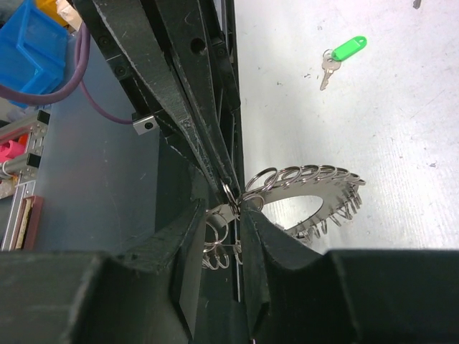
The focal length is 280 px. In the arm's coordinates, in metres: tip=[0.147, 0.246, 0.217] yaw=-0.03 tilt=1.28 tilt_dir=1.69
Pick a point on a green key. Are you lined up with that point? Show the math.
Green key: pixel (357, 43)
Spot straight below the gripper: (222, 206)
Error right in the image ≈ 0.096 m
Error up in the image ≈ 0.264 m
Image right, in the arm's axes = (cos(yaw), sin(yaw)) = (cos(-0.03), sin(-0.03)) = (1.000, -0.030)
Image up, in the arm's axes = (-sin(yaw), cos(yaw)) = (0.030, 1.000)
Move = error right * image right + error up * image up = 0.096 * (1.000, -0.030) + 0.264 * (0.030, 1.000) = (0.104, 0.261) m
Goal = tip + move = (0.147, 0.246) + (0.104, 0.261) = (0.251, 0.507) m
Length of the move = sqrt(0.104^2 + 0.261^2) = 0.281 m
Lined up (within 0.02 m)? 0.281 >= 0.02, so no
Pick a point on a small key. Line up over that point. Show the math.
Small key: pixel (330, 64)
Spot straight below the gripper: (222, 206)
Error right in the image ≈ 0.058 m
Error up in the image ≈ 0.245 m
Image right, in the arm's axes = (cos(yaw), sin(yaw)) = (cos(-0.03), sin(-0.03)) = (1.000, -0.030)
Image up, in the arm's axes = (-sin(yaw), cos(yaw)) = (0.030, 1.000)
Move = error right * image right + error up * image up = 0.058 * (1.000, -0.030) + 0.245 * (0.030, 1.000) = (0.065, 0.243) m
Goal = tip + move = (0.147, 0.246) + (0.065, 0.243) = (0.212, 0.489) m
Length of the move = sqrt(0.065^2 + 0.243^2) = 0.252 m
Lined up before moving (within 0.02 m)? 0.252 >= 0.02, so no
